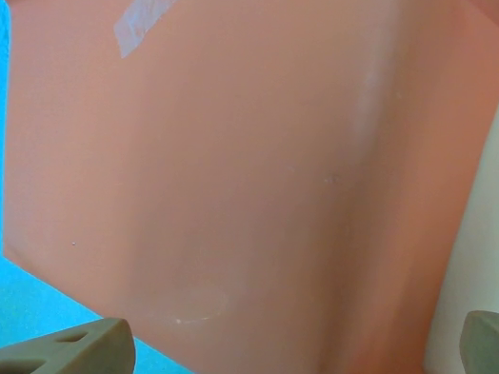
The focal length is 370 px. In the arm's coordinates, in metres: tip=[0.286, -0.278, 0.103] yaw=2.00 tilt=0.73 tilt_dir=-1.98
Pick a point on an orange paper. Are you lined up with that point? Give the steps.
Orange paper: pixel (244, 187)
Going straight down, the gripper lands at: (323, 315)
Offset right in the picture ≈ -0.028 m
Offset up in the picture ≈ 0.038 m
Picture right, in the arm's axes = (cos(yaw), sin(yaw)) = (cos(2.00), sin(2.00)) = (-0.416, 0.909)
Picture up, in the arm's axes = (-sin(yaw), cos(yaw)) = (-0.909, -0.416)
Move = offset right × picture right + offset up × picture up = -0.028 × (-0.416, 0.909) + 0.038 × (-0.909, -0.416) = (-0.023, -0.041) m
Goal = tip + move = (0.286, -0.278) + (-0.023, -0.041) = (0.263, -0.319) m
Length of the move = √((-0.023)² + (-0.041)²) = 0.047 m
Lined up (within 0.02 m)? 0.047 ≥ 0.02, so no
